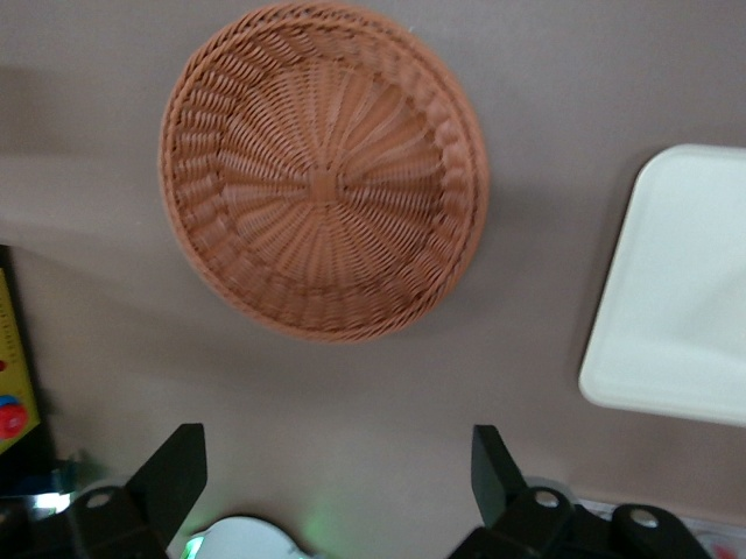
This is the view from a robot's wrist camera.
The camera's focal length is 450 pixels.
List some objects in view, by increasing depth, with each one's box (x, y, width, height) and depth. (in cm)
1. brown wicker basket: [160, 3, 328, 338], 42.7 cm
2. white plastic tray: [580, 146, 166, 280], 44.9 cm
3. yellow box with red button: [0, 268, 40, 186], 57.4 cm

